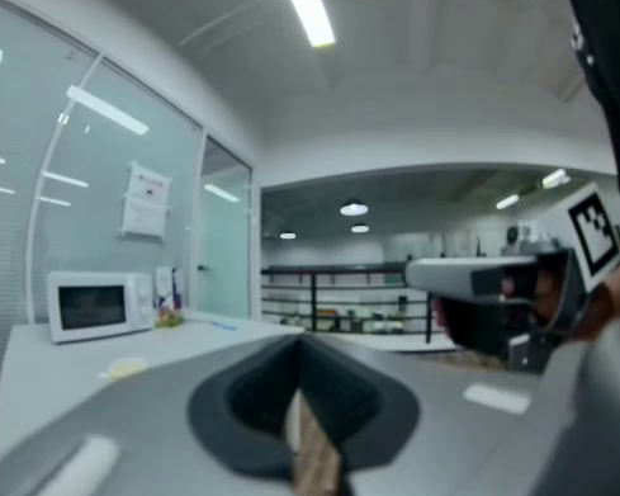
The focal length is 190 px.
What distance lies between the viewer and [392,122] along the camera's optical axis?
2020 mm

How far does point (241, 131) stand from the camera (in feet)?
6.788

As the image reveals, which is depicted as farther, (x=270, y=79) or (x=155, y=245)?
(x=270, y=79)

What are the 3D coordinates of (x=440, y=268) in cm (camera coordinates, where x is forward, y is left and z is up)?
(12.8, -9.7, -1.5)

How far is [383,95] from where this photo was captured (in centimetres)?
208.1

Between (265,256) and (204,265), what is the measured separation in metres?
3.717

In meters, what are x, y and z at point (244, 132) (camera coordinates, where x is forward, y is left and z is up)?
(2.123, 0.828, 1.478)

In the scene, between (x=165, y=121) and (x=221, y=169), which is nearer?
(x=165, y=121)

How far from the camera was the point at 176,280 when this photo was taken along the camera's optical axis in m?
1.046

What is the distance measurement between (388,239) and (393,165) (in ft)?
13.558

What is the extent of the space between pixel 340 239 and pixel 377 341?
4.248m

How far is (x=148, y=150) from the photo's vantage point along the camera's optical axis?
99.1 cm

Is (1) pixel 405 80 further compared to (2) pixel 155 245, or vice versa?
(1) pixel 405 80

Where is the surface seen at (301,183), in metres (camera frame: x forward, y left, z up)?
(2.407, 0.110, 0.844)

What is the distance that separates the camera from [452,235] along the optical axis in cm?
527.4

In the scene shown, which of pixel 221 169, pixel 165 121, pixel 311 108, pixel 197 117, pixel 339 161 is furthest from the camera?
pixel 311 108

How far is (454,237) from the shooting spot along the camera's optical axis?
525.1 centimetres

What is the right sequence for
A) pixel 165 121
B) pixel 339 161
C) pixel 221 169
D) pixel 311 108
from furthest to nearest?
pixel 311 108
pixel 339 161
pixel 221 169
pixel 165 121

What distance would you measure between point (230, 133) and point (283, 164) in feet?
2.640

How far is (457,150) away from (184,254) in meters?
2.946

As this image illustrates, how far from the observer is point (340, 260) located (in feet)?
19.938

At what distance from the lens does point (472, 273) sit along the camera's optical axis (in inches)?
4.34

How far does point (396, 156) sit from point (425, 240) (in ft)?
14.554
